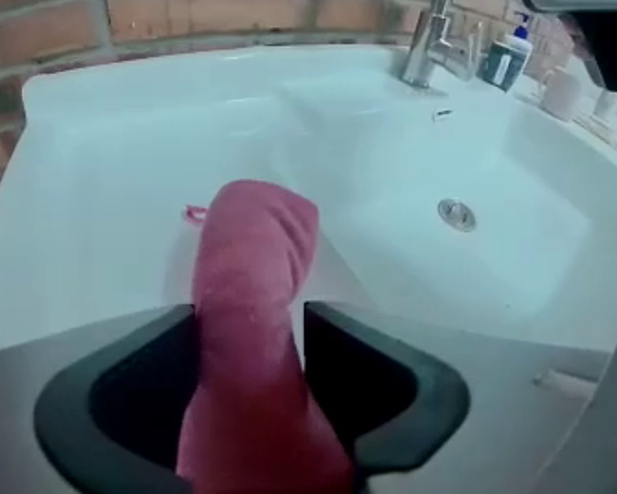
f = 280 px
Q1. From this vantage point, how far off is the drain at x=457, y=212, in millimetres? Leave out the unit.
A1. 421

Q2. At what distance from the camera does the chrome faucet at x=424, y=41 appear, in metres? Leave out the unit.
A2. 0.321

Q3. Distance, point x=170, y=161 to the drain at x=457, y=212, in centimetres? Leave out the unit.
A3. 40.8

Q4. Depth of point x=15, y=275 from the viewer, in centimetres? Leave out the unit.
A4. 10.9

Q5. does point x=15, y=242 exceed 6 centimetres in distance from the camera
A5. yep

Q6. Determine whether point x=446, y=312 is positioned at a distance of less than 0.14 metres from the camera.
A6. nope

